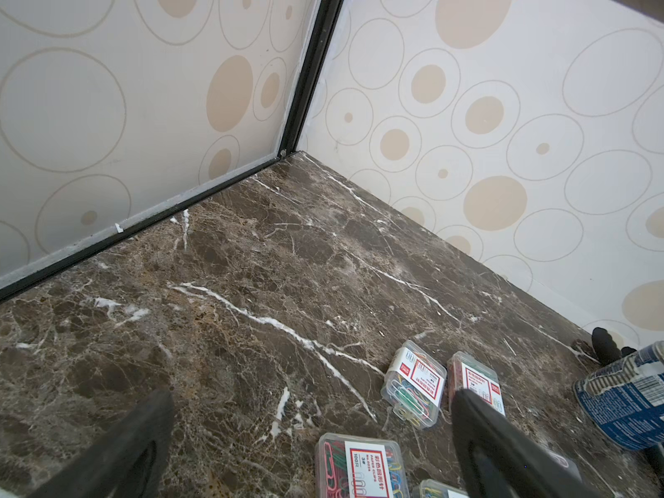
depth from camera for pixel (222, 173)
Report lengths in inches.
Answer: Roughly 19.7 inches.
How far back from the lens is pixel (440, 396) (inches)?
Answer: Roughly 11.4 inches.
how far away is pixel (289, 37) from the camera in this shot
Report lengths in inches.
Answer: Roughly 18.6 inches.
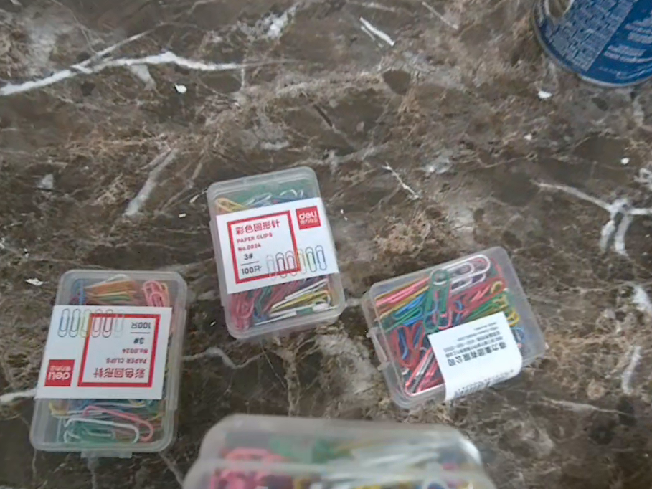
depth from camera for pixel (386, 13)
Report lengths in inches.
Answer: Roughly 12.0 inches.
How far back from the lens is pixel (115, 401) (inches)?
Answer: Roughly 7.3 inches.
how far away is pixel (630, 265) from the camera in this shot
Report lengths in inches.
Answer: Roughly 9.7 inches.
